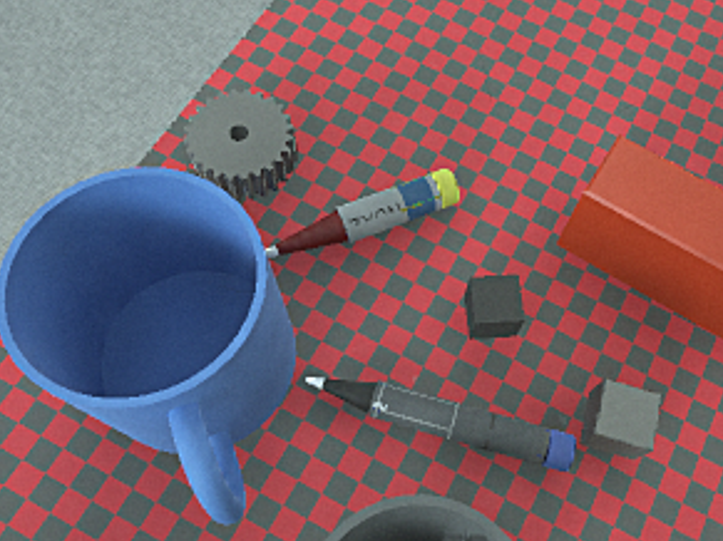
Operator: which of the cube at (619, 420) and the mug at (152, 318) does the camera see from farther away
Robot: Checking the cube at (619, 420) against the mug at (152, 318), the farther from the camera turns out to be the mug.
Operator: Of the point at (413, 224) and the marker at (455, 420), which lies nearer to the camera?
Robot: Measured from the camera, the closer of the point at (413, 224) and the marker at (455, 420) is the marker at (455, 420).
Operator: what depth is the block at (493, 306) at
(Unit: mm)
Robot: The distance between the lens and the block at (493, 306) is 293 mm.
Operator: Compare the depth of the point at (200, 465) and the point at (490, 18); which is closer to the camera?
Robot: Looking at the point at (200, 465) and the point at (490, 18), the camera sits closer to the point at (200, 465).
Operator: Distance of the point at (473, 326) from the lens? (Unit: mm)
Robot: The camera sees the point at (473, 326) at a depth of 296 mm.
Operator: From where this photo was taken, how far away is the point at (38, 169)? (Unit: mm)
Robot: From the viewpoint of this photo, the point at (38, 169) is 1308 mm away.
